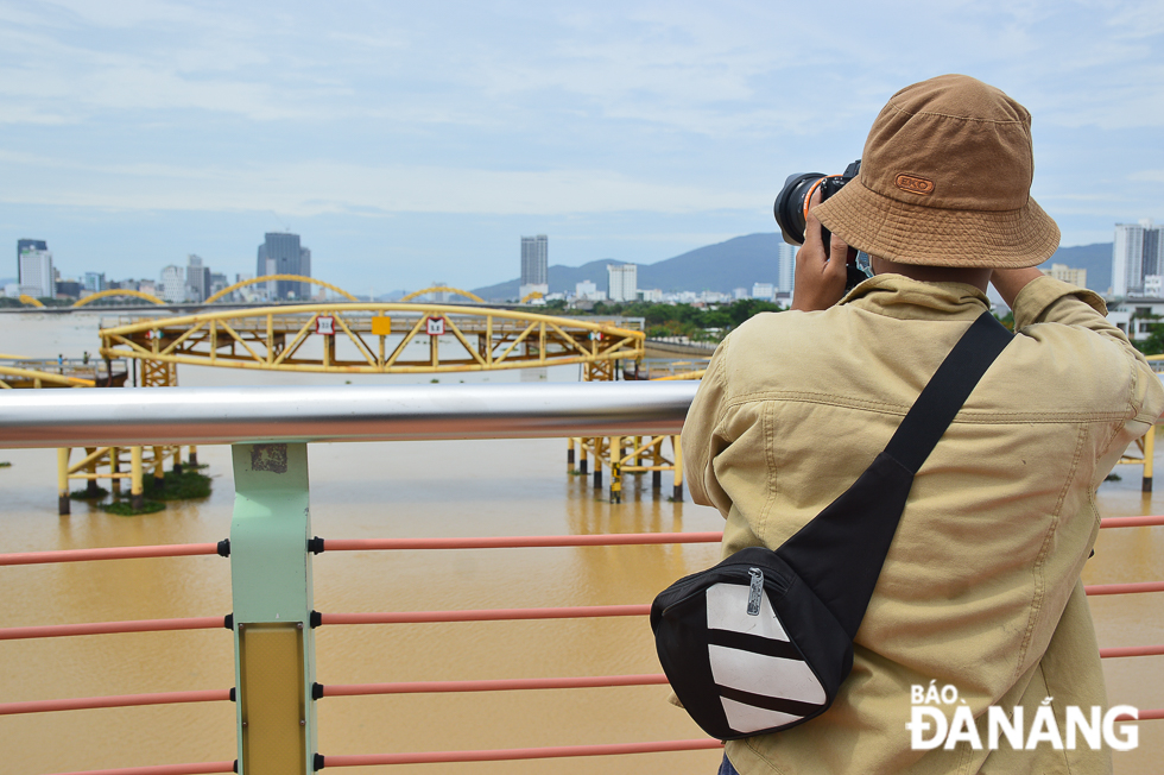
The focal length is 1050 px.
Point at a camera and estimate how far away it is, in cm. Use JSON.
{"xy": [798, 210], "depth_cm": 150.8}
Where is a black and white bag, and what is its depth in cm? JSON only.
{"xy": [808, 584], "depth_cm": 115.4}
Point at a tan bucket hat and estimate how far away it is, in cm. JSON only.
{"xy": [947, 182], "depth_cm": 119.8}
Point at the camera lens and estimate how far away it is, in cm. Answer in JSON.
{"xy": [794, 206], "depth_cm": 152.7}
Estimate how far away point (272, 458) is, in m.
1.594
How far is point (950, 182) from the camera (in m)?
1.198
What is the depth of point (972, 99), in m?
1.203
